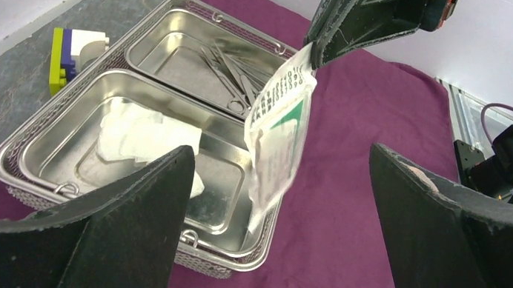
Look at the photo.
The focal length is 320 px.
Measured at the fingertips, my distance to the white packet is 15 mm.
